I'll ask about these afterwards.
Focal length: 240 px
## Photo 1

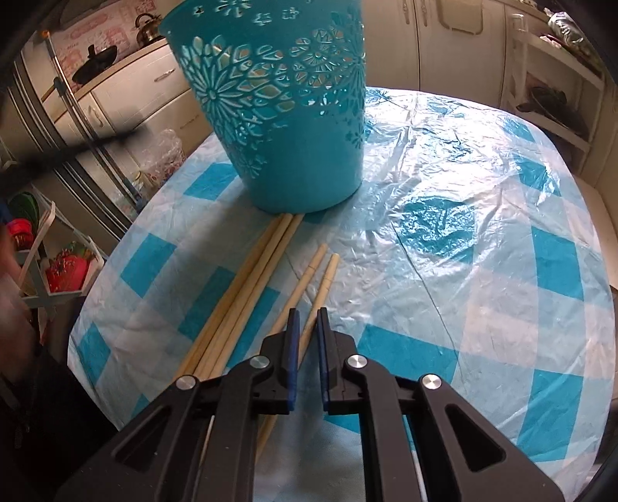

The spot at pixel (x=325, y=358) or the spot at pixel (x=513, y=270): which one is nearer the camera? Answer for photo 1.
spot at pixel (x=325, y=358)
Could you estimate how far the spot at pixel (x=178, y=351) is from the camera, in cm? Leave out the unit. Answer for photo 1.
13.2
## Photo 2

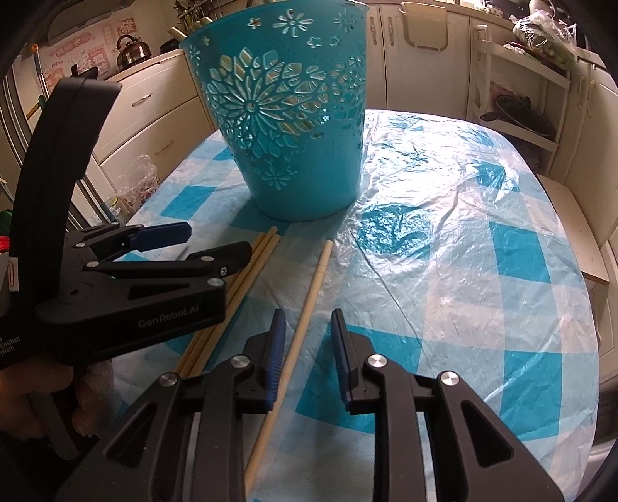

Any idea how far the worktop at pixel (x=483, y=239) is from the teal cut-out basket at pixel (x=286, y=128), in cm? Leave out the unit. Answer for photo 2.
16.2
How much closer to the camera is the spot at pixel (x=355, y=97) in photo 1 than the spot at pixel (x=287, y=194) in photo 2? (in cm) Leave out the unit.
5.5
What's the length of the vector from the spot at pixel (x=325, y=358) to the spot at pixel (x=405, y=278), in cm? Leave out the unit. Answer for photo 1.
7.3
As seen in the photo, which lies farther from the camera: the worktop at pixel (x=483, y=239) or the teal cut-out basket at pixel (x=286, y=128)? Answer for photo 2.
worktop
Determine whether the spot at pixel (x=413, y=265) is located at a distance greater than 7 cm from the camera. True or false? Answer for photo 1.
true
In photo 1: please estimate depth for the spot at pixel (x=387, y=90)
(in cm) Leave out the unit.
28.3
